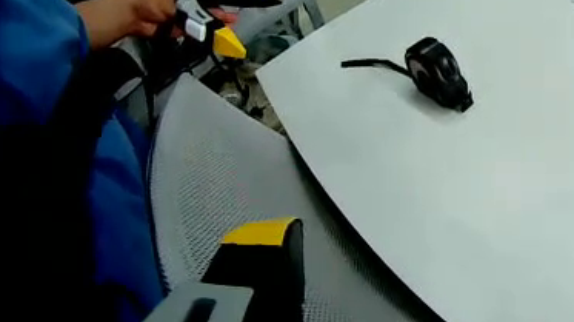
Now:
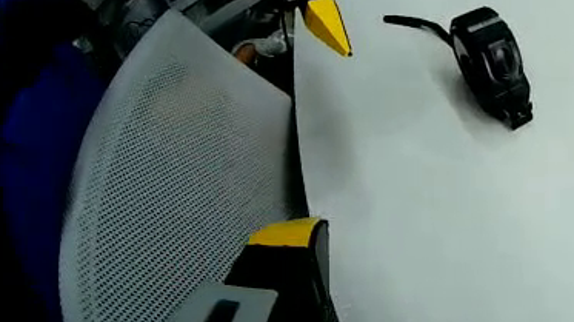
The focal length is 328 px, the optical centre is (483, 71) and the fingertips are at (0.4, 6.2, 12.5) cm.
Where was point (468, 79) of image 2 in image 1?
[422, 88]
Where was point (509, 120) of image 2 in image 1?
[459, 106]
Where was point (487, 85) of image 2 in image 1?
[440, 86]
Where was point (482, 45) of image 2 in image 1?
[433, 60]
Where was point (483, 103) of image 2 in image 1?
[438, 99]
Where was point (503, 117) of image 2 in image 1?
[455, 105]
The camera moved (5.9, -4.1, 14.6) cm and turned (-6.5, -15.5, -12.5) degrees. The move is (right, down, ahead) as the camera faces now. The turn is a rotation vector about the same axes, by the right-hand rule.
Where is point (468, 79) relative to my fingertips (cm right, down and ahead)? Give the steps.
In image 1: (422, 88)
Lens distortion: small
With the camera's turn undone = (422, 88) rotated by (6.5, 15.5, 12.5) degrees = (513, 47)
Disparity in x = 513 − 468 = 45 px
Pixels from centre = 513 − 483 = 30 px
Depth = (focal length × move right − pixels from centre × move ahead) ÷ disparity = (328 × 5.9 − 30 × 14.6) ÷ 45 = (1935.2 − 438) ÷ 45 = 1497.2 ÷ 45 = 33.3 cm
Right of the camera = (x − centre x) × depth ÷ focal length = (468 − 483) × 33.3 ÷ 328 = -1.5 cm
Down from the camera = (y − centre y) × depth ÷ focal length = (79 − 71) × 33.3 ÷ 328 = 0.8 cm
Offset = (right, down, depth) − fingertips = (-1.5, 0.8, 33.3) − (0.4, 6.2, 12.5) = (-1.9, -5.4, 20.8) cm
Between the fingers? no
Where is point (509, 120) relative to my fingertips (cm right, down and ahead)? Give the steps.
In image 1: (459, 106)
Lens distortion: small
With the camera's turn undone = (459, 106) rotated by (6.5, 15.5, 12.5) degrees = (545, 73)
Disparity in y = 73 − 120 = -47 px
Pixels from centre = 73 − 71 = 2 px
Depth = (focal length × move down − pixels from centre × move ahead) ÷ disparity = (328 × (-4.1) − 2 × 14.6) ÷ (-47) = (-1344.8 − 29.2) ÷ (-47) = -1374 ÷ (-47) = 29.2 cm
Right of the camera = (x − centre x) × depth ÷ focal length = (509 − 483) × 29.2 ÷ 328 = 2.3 cm
Down from the camera = (y − centre y) × depth ÷ focal length = (120 − 71) × 29.2 ÷ 328 = 4.4 cm
Offset = (right, down, depth) − fingertips = (2.3, 4.4, 29.2) − (0.4, 6.2, 12.5) = (1.9, -1.8, 16.7) cm
Between the fingers? no
